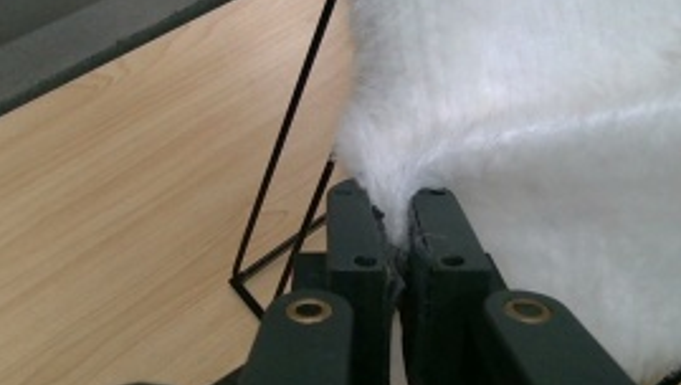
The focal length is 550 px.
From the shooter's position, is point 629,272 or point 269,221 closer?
point 629,272

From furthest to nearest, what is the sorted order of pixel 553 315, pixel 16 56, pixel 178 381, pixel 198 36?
1. pixel 16 56
2. pixel 198 36
3. pixel 178 381
4. pixel 553 315

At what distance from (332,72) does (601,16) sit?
0.931ft

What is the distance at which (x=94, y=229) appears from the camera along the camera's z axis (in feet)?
0.976

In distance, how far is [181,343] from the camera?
0.842ft

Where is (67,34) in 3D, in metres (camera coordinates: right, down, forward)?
(-0.688, -0.398, 1.363)

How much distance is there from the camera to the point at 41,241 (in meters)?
0.293

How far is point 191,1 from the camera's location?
144.5 cm

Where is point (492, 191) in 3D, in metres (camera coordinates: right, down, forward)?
(0.028, 0.000, 0.100)

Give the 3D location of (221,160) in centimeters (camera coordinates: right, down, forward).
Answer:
(-7.1, -1.9, 32.7)

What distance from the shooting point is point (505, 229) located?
0.106 metres

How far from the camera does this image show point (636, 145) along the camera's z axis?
99 millimetres

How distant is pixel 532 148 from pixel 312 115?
0.857 feet

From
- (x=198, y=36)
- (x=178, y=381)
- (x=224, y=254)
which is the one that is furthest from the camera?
(x=198, y=36)

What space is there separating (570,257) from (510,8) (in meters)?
0.049

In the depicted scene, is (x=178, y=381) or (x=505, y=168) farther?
(x=178, y=381)

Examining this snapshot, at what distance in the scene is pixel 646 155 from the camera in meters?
0.100

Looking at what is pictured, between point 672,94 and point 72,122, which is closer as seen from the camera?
point 672,94

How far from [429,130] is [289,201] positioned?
215mm

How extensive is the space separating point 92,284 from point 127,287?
0.062ft

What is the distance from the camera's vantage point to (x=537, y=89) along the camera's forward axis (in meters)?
0.100

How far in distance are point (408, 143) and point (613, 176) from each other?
39mm

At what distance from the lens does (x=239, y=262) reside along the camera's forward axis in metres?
0.264
